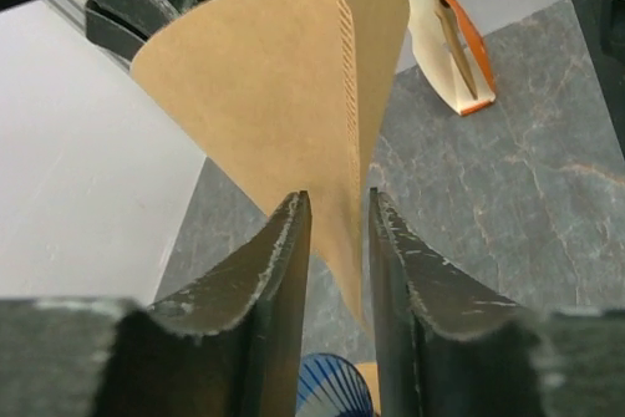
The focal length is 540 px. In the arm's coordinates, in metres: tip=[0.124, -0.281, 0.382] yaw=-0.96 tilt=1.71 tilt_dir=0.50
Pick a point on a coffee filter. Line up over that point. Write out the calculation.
Coffee filter: at (275, 92)
Where the gripper would land: below the picture
Error right in the picture ≈ -0.001 m
Error up in the picture ≈ 0.023 m
Picture right, in the arm's axes = (cos(yaw), sin(yaw)) = (cos(-0.96), sin(-0.96)) = (0.574, -0.819)
Picture up, in the arm's axes = (-sin(yaw), cos(yaw)) = (0.819, 0.574)
Move = error right * picture right + error up * picture up = -0.001 * (0.574, -0.819) + 0.023 * (0.819, 0.574) = (0.018, 0.014) m
Goal = tip + move = (0.124, -0.281) + (0.018, 0.014) = (0.142, -0.267) m
Distance to move = sqrt(0.018^2 + 0.014^2) = 0.023 m
Lined up to begin with (within 0.02 m)? 0.023 >= 0.02, so no
